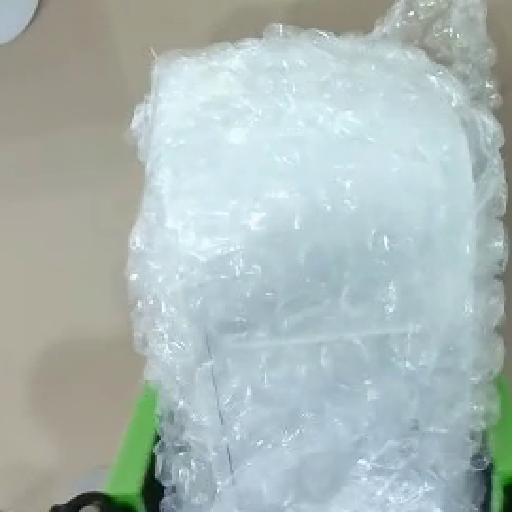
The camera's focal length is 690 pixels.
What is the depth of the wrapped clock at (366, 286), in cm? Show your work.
True size ≈ 5.9 cm
Endpoints: (132, 293), (502, 282)
Apparent size = sqrt((502 - 132)^2 + (293 - 282)^2) = 370 px
Depth = focal length * true size / apparent size = 690 * 5.9 / 370 = 11.0 cm
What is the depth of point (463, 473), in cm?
11.4
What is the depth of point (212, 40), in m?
0.17
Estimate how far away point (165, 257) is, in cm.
10.0
